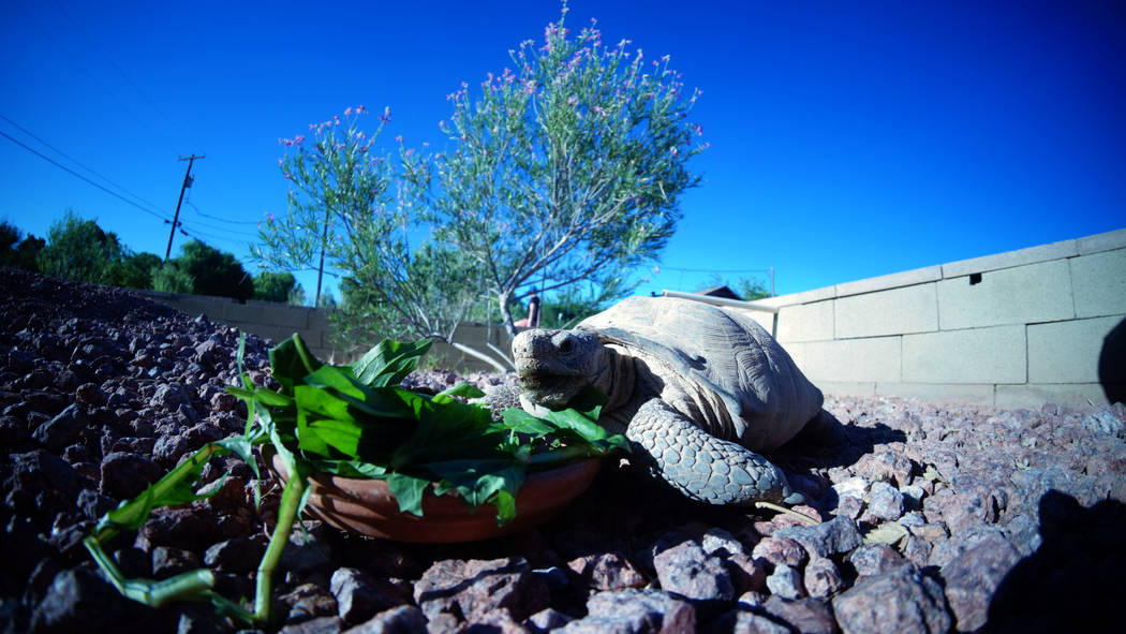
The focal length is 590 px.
Operator: Between the dark lava rock located at 480,589 and the terracotta bowl, who has larger size in reality?
Robot: the terracotta bowl
